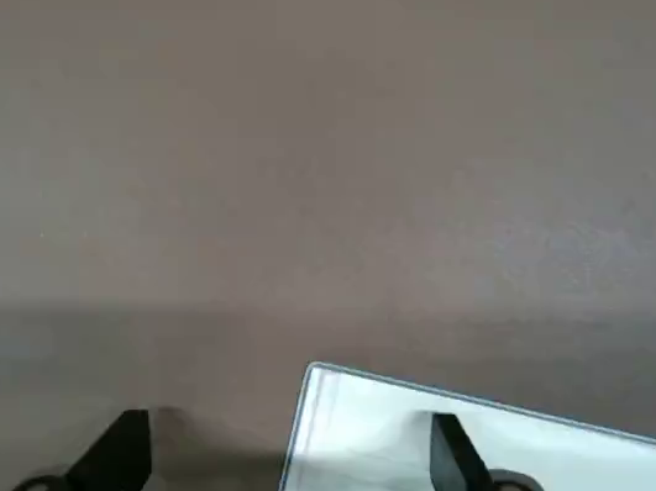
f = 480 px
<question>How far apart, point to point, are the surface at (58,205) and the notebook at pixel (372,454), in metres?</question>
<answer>0.128 m.</answer>
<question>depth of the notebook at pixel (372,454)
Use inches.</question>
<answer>5.6 in.</answer>
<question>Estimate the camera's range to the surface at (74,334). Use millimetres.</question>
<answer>151 mm.</answer>
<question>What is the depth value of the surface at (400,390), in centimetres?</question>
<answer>14.2 cm.</answer>
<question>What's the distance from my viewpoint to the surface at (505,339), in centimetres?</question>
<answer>15.4 cm.</answer>
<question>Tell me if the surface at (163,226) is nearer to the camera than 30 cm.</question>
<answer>Yes.</answer>
